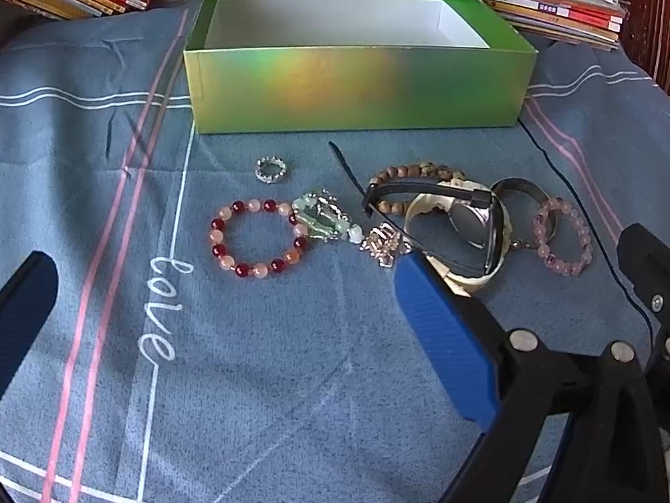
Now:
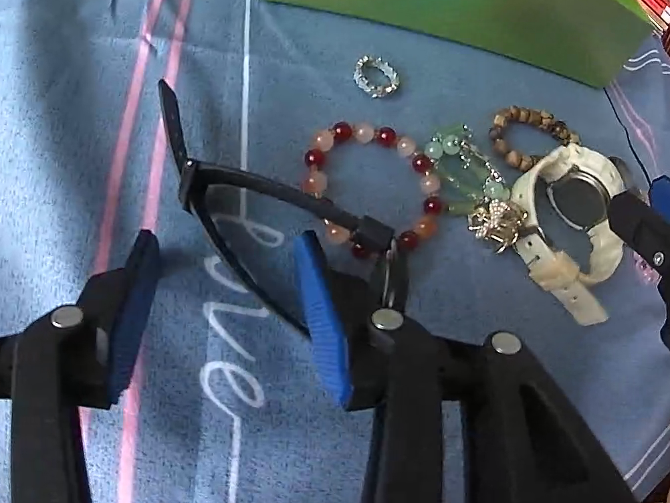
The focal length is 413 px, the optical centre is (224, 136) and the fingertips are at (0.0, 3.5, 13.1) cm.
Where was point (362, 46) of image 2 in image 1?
[267, 151]
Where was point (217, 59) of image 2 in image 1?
[167, 176]
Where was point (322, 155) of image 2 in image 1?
[222, 222]
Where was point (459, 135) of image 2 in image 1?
[317, 195]
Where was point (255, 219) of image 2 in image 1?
[178, 259]
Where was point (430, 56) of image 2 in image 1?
[325, 146]
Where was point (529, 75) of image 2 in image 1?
[422, 137]
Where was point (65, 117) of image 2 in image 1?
[76, 215]
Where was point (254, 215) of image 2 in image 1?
[177, 257]
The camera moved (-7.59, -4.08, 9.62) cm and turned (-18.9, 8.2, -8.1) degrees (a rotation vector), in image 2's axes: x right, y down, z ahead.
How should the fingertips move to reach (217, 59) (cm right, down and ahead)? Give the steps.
Match in image 1: (167, 176)
Lens distortion: small
With the camera's turn undone = (167, 176) rotated by (18.9, -8.2, 8.1) degrees = (107, 24)
Disparity in x = 107 − 217 = -110 px
Pixels from centre = 107 − 224 = -117 px
Depth = (focal length × move right − pixels from centre × move ahead) / disparity = (413 × (-7.59) − (-117) × 9.62) / (-110) = (-3134.67 − (-1125.54)) / (-110) = -2009.13 / (-110) = 18.3 cm
Right of the camera = (x − centre x) × depth / focal length = (217 − 224) × 18.3 / 413 = -0.3 cm
Down from the camera = (y − centre y) × depth / focal length = (59 − 136) × 18.3 / 413 = -3.4 cm
Offset = (right, down, depth) − fingertips = (-0.3, -3.4, 18.3) − (0.0, 3.5, 13.1) = (-0.3, -6.9, 5.2) cm
Between the fingers? no
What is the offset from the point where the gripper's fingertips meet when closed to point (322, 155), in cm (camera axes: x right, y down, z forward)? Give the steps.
Match in image 1: (222, 222)
Lens distortion: small
With the camera's turn undone = (222, 222) rotated by (18.9, -8.2, 8.1) degrees = (160, 79)
Disparity in x = 160 − 322 = -162 px
Pixels from centre = 160 − 224 = -64 px
Depth = (focal length × move right − pixels from centre × move ahead) / disparity = (413 × (-7.59) − (-64) × 9.62) / (-162) = (-3134.67 − (-615.68)) / (-162) = -2518.99 / (-162) = 15.5 cm
Right of the camera = (x − centre x) × depth / focal length = (322 − 224) × 15.5 / 413 = 3.7 cm
Down from the camera = (y − centre y) × depth / focal length = (155 − 136) × 15.5 / 413 = 0.7 cm
Offset = (right, down, depth) − fingertips = (3.7, 0.7, 15.5) − (0.0, 3.5, 13.1) = (3.7, -2.8, 2.4) cm
Between the fingers? no
